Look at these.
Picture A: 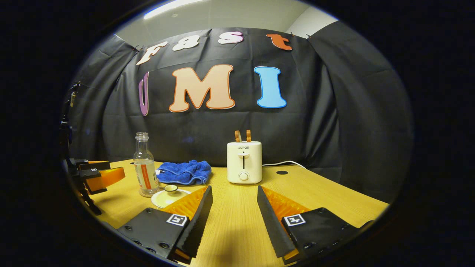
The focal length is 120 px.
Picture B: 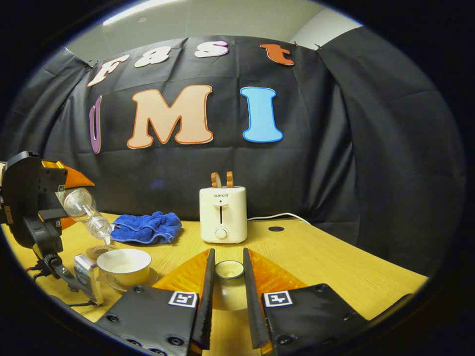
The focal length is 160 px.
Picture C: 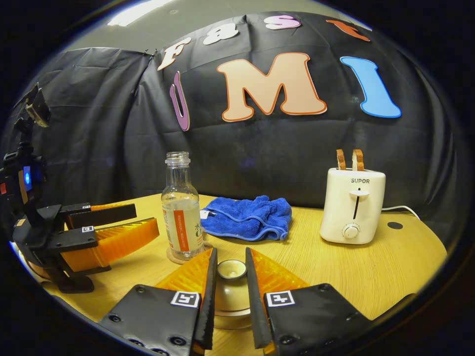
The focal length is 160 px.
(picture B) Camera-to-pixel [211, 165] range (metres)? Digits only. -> 0.660
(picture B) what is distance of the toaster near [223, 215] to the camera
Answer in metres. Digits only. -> 0.410
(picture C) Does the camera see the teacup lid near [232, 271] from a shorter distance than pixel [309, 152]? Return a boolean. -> True
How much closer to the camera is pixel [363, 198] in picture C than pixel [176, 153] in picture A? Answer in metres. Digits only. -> 0.447
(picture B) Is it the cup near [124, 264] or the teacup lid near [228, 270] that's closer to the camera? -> teacup lid
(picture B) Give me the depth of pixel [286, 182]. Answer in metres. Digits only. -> 0.662
